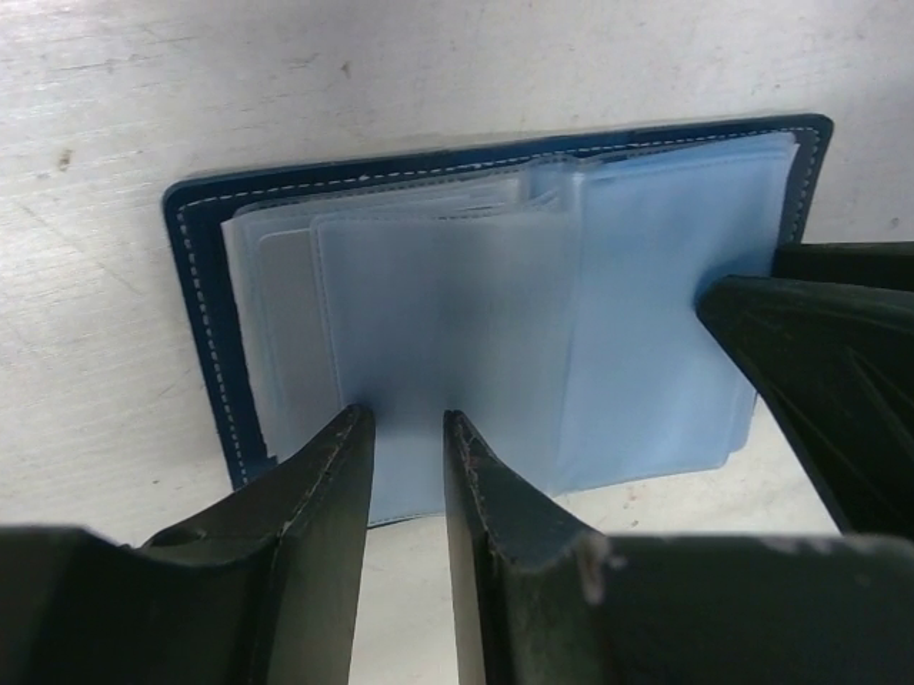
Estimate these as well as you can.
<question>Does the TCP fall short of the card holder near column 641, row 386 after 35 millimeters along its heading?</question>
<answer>No</answer>
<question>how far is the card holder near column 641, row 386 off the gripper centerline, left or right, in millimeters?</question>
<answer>Right 65 millimeters</answer>
